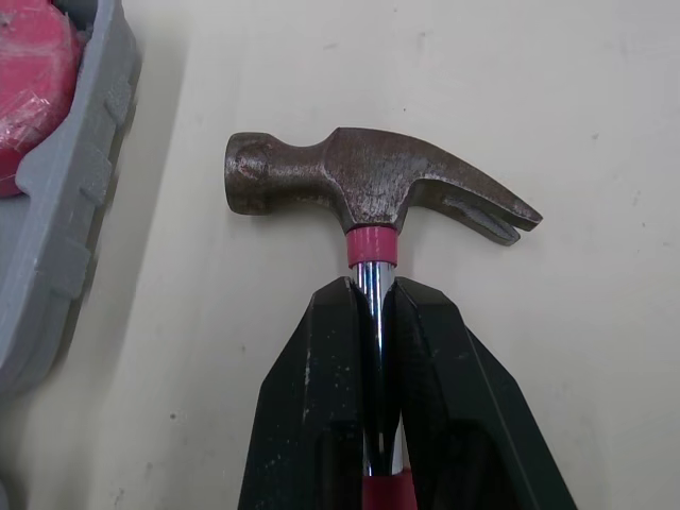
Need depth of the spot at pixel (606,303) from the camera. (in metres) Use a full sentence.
The camera sees the spot at pixel (606,303) at a depth of 0.100 metres.
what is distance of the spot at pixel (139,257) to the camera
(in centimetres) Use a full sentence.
Looking through the camera, the spot at pixel (139,257) is about 10.9 centimetres away.
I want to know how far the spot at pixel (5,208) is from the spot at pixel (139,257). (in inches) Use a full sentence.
The 3D distance between the spot at pixel (5,208) and the spot at pixel (139,257) comes to 1.6 inches.
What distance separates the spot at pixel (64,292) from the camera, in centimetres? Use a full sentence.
The camera is separated from the spot at pixel (64,292) by 9.8 centimetres.
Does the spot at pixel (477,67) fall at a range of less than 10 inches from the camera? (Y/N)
Y
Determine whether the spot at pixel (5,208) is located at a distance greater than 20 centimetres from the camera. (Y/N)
N
